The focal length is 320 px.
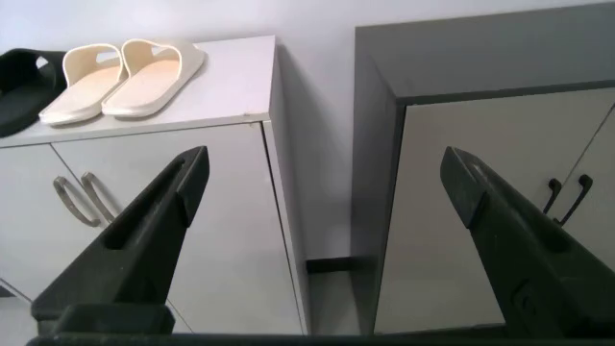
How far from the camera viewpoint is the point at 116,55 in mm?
497

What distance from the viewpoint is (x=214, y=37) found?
0.545 meters

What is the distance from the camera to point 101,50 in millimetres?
460

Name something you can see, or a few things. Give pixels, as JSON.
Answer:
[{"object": "cream slippers", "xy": [120, 77]}]

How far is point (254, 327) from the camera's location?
2.177 ft

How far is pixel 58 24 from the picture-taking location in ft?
1.643

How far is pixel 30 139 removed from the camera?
34.5 centimetres

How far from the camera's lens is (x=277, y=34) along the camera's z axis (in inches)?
21.74
